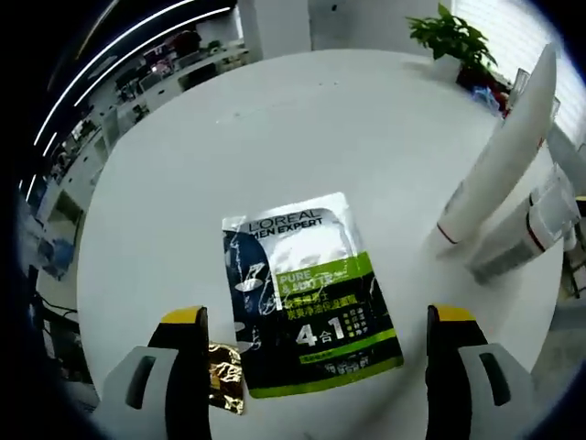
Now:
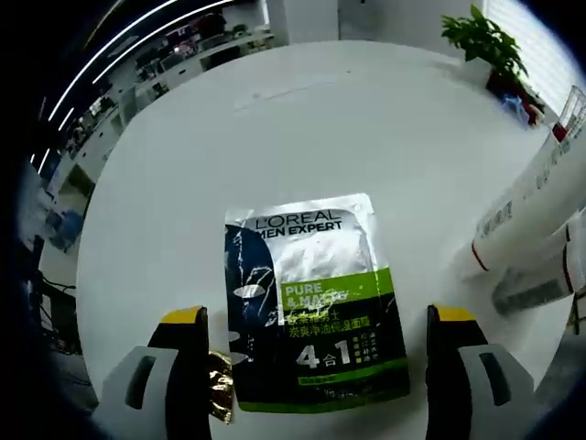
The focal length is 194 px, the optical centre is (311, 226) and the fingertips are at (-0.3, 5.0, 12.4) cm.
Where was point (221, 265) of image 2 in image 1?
[221, 266]
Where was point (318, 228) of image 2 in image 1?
[302, 225]
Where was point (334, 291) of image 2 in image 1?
[321, 276]
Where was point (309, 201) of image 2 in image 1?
[292, 203]
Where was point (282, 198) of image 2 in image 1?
[269, 203]
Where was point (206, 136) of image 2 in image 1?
[195, 153]
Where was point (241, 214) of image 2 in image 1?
[235, 221]
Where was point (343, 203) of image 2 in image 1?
[322, 203]
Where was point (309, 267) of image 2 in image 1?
[298, 258]
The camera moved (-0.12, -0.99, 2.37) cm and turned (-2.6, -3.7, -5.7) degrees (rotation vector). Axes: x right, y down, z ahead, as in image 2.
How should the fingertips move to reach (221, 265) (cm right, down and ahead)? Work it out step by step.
Match in image 1: (221, 266)
Lens distortion: small
With the camera's turn undone = (221, 266) rotated by (2.6, 3.7, 5.7) degrees = (233, 248)
Parallax in y = 248 − 265 = -17 px
Pixels from centre = 248 − 226 = 22 px
Depth = (focal length × move down − pixels from centre × move ahead) ÷ parallax = (194 × (-0.99) − 22 × 2.37) ÷ (-17) = (-192.06 − 52.14) ÷ (-17) = -244.2 ÷ (-17) = 14.4 cm
Right of the camera ≈ -7.4 cm
Down from the camera ≈ 3.2 cm
From the fingertips = (right, down, depth) − fingertips = (-7.4, 3.2, 14.4) − (-0.3, 5.0, 12.4) = (-7.1, -1.8, 2.0) cm
Would the fingertips close on that exact spot? no
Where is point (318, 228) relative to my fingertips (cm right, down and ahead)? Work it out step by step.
Match in image 1: (302, 225)
Lens distortion: small
With the camera's turn undone = (302, 225) rotated by (2.6, 3.7, 5.7) degrees = (315, 216)
Parallax in y = 216 − 228 = -12 px
Pixels from centre = 216 − 226 = -10 px
Depth = (focal length × move down − pixels from centre × move ahead) ÷ parallax = (194 × (-0.99) − (-10) × 2.37) ÷ (-12) = (-192.06 − (-23.7)) ÷ (-12) = -168.36 ÷ (-12) = 14.0 cm
Right of the camera = (x − centre x) × depth ÷ focal length = (318 − 311) × 14.0 ÷ 194 = 0.5 cm
Down from the camera = (y − centre y) × depth ÷ focal length = (228 − 226) × 14.0 ÷ 194 = 0.1 cm
From the fingertips = (right, down, depth) − fingertips = (0.5, 0.1, 14.0) − (-0.3, 5.0, 12.4) = (0.8, -4.9, 1.6) cm
Would the fingertips close on that exact spot? no
